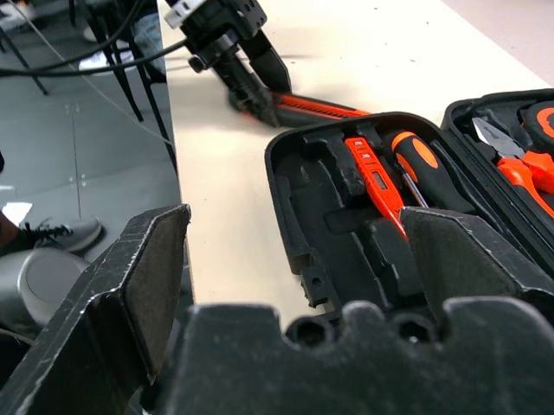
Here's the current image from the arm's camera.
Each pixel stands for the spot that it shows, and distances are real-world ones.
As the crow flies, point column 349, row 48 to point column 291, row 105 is 0.140m.
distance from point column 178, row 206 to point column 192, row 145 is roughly 0.203m
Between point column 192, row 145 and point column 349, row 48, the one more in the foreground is point column 192, row 145.
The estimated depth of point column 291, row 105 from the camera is 0.306m.
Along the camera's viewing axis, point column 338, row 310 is 0.176m out.
